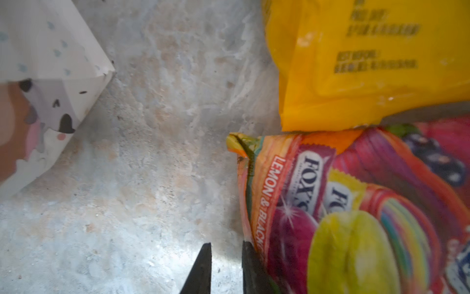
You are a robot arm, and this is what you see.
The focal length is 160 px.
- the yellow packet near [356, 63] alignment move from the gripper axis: Right: 5cm / up: 9cm.
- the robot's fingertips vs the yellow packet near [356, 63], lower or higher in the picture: Lower.
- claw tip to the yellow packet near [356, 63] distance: 10cm.
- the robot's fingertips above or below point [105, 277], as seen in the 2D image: Above.
